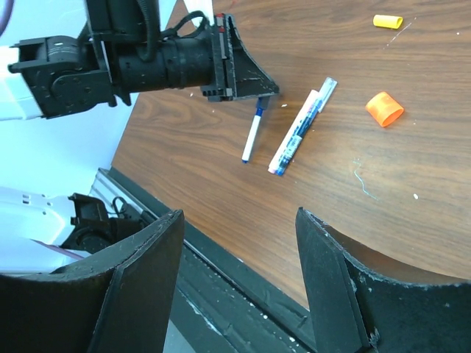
**If the end effector travels 40 centimetres straight along where it's pointed, does it stop short of the small yellow cap at <385, 21>?
A) Yes B) No**
B

**Along the line the hand is pointing, how far ahead of the fingertips does the small orange cap at <383, 108> lie?
A) 17.7 centimetres B) 38.5 centimetres C) 56.9 centimetres D) 26.1 centimetres**
A

**How far to the left or right of where the gripper is pointing is the small yellow cap at <385, 21>?
A) 17.1 centimetres right B) 17.1 centimetres left**
A

**Need to know: does aligning with the small orange cap at <383, 108> require a leftward move of the jaws?
A) No B) Yes**
A

